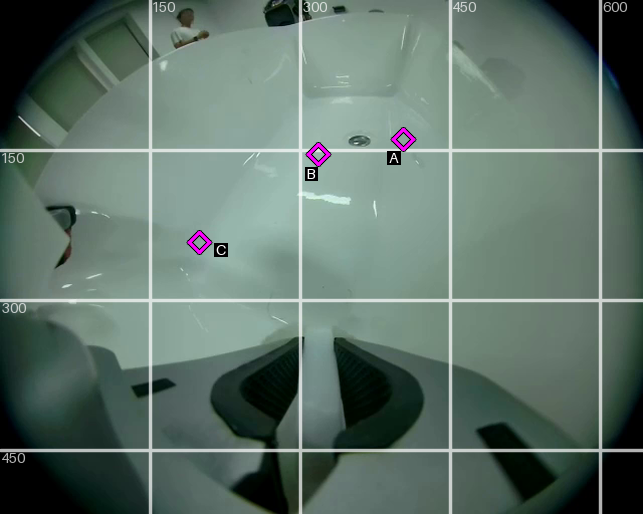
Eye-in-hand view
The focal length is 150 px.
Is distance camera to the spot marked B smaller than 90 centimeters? Yes
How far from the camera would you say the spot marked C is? 35.1 centimeters
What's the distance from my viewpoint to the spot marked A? 35.6 centimeters
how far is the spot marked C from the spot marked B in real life 42.4 centimeters
